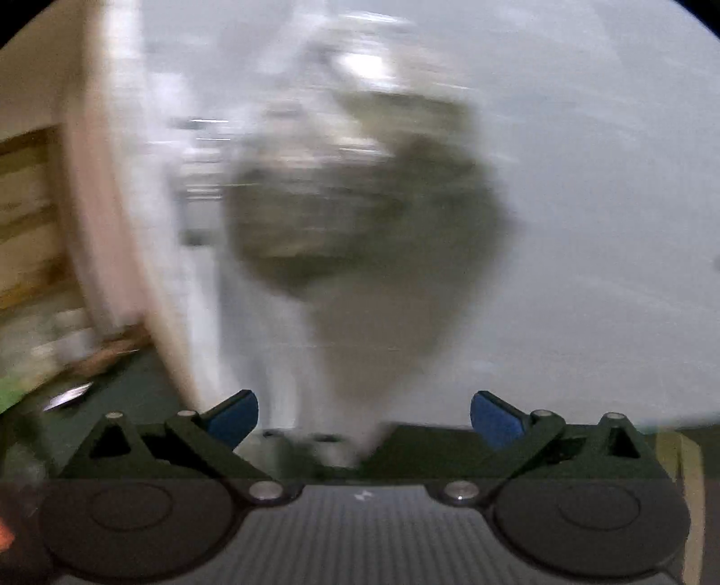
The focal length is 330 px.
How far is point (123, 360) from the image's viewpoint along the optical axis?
2.401ft

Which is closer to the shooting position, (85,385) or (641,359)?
(641,359)

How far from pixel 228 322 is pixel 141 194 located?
27.3 cm

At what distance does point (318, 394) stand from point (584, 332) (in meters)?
0.43

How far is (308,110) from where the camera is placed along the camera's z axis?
21.3cm

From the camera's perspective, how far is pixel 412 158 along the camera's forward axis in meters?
0.21

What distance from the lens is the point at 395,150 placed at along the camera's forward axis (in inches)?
8.15

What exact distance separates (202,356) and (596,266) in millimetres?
573

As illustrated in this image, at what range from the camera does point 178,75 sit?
0.42 metres

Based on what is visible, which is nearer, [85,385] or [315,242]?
[315,242]

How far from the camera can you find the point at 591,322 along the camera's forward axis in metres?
0.29

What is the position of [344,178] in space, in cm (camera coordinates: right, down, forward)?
(-1.3, -9.2, 22.2)

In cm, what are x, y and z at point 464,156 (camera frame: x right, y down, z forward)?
(7.7, -11.8, 23.0)

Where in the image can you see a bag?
(360, 216)

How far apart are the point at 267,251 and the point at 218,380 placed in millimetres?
367

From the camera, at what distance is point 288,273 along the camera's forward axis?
284mm

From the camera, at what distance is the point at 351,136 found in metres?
0.21

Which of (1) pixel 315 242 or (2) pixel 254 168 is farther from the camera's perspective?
(1) pixel 315 242
